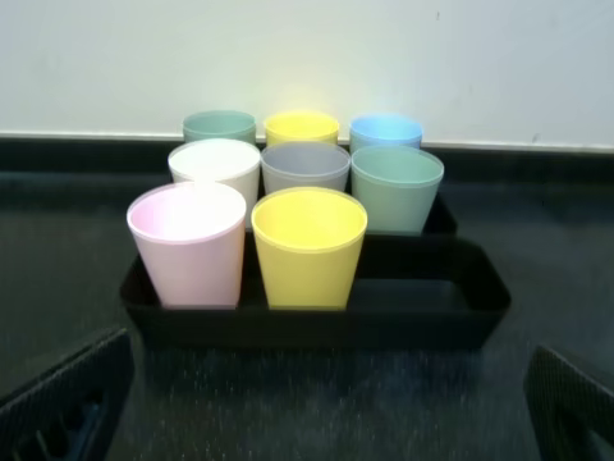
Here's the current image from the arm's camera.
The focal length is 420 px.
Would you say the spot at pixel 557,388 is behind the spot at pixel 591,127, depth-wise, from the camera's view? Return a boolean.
False
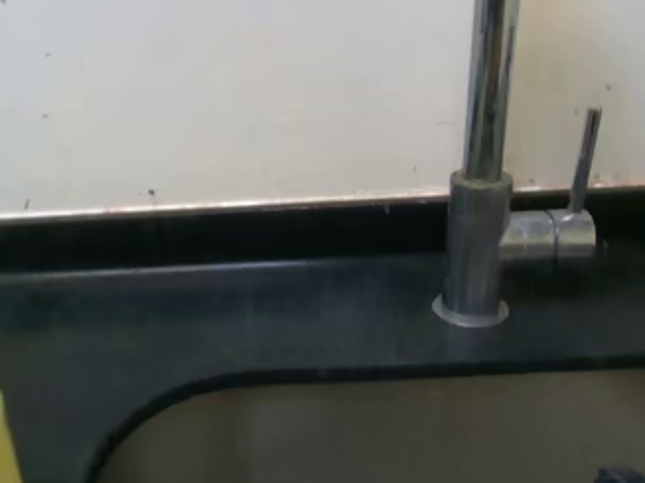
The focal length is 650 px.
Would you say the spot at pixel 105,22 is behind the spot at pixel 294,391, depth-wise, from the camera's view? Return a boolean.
True
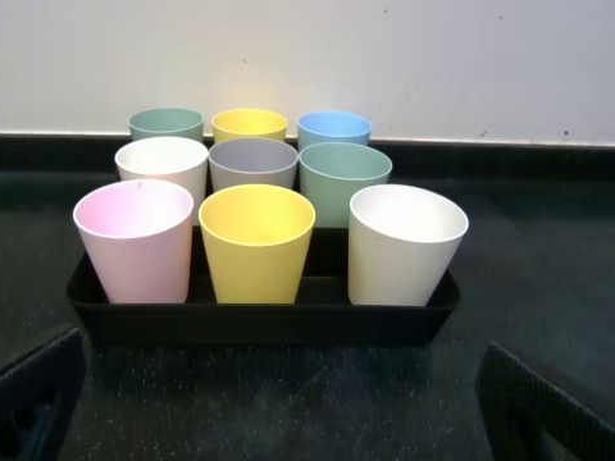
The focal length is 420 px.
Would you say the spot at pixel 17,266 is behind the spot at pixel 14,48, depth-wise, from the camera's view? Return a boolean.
False
